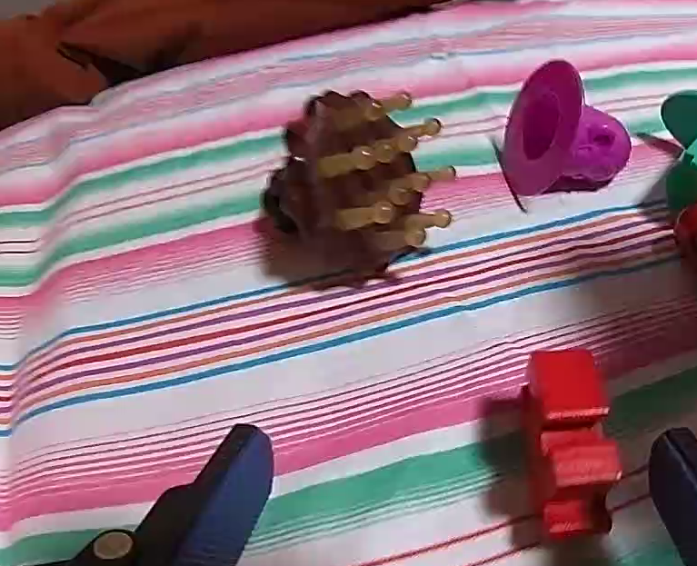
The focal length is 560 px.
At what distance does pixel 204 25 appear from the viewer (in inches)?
13.22

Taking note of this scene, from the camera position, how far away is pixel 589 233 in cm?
20.0

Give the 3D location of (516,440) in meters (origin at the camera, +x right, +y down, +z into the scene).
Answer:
(0.046, 0.044, 0.147)

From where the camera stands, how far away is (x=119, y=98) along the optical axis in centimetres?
33.6

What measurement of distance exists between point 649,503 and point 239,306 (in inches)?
5.78

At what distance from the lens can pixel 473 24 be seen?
0.336 meters

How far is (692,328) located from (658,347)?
16 millimetres

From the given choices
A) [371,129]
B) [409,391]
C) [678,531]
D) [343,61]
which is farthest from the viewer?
[343,61]

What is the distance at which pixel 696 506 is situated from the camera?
77 mm

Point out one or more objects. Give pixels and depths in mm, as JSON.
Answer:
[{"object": "red block", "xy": [568, 442], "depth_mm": 115}]

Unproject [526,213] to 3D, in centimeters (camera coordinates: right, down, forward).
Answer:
(7.0, -2.8, 21.2)

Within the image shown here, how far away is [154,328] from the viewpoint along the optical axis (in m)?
0.196

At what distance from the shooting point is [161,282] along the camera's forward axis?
0.696 feet

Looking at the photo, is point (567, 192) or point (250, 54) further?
point (250, 54)

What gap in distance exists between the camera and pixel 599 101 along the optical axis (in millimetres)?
264

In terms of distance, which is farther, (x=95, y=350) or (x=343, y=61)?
(x=343, y=61)

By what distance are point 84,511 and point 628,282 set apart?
0.199m

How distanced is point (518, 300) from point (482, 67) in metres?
0.173
